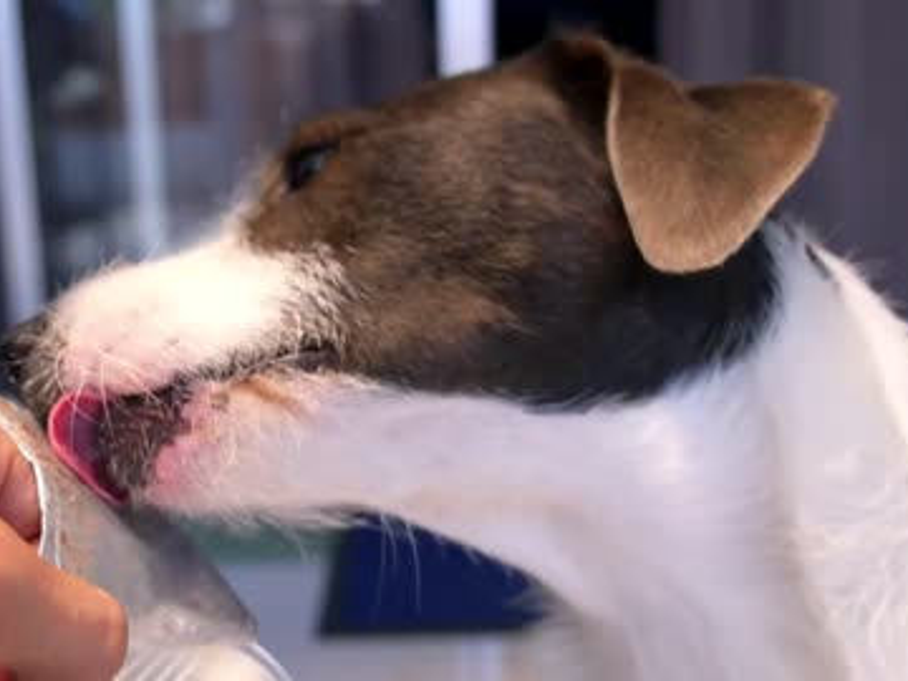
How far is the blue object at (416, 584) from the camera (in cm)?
83.2
